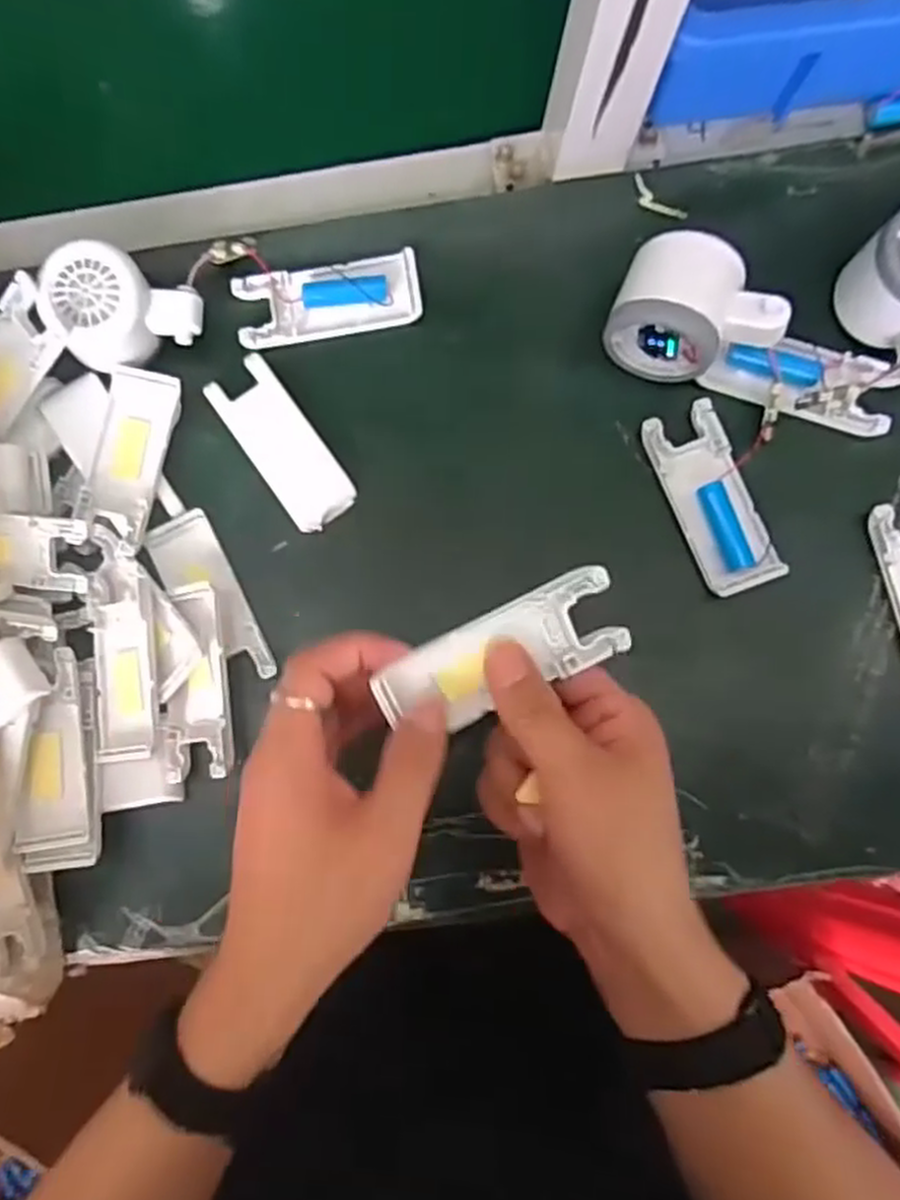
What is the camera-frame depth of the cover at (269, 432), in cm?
43.3
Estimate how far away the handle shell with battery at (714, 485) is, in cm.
41.8
